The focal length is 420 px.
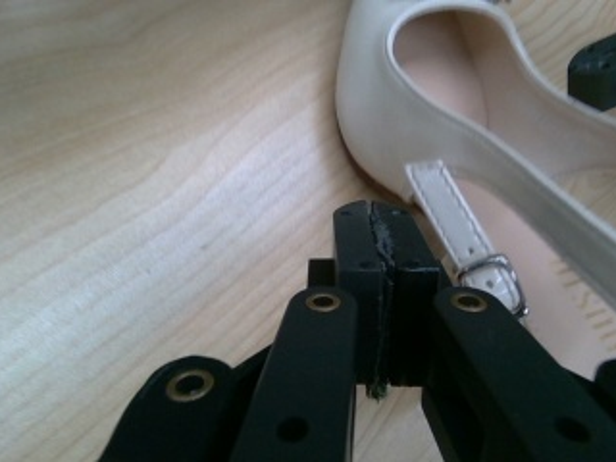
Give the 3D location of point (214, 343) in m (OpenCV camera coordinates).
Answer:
(-0.030, 0.037, 0.138)

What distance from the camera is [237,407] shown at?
0.199 ft

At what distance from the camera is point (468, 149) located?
126 mm

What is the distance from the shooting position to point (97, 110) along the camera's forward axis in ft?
0.50

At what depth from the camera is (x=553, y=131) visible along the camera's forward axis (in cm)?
15.7

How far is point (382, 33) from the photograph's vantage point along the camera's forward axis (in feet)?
0.53

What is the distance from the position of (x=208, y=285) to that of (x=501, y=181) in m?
0.10

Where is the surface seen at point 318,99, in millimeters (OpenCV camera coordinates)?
(5, -57, 182)

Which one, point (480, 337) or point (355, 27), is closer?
point (480, 337)

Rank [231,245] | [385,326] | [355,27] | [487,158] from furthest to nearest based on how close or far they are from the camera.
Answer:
[355,27] → [231,245] → [487,158] → [385,326]

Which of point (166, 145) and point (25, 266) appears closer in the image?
point (25, 266)

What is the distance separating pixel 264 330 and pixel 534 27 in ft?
0.80

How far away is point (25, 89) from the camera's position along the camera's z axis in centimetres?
14.7

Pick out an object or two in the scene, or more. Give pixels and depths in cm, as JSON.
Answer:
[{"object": "shoe", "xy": [457, 124], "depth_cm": 12.6}]

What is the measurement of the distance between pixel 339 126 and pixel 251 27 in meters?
0.06

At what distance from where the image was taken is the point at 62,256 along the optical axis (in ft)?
0.44

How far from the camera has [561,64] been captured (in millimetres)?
243

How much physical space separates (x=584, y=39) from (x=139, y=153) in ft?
0.92
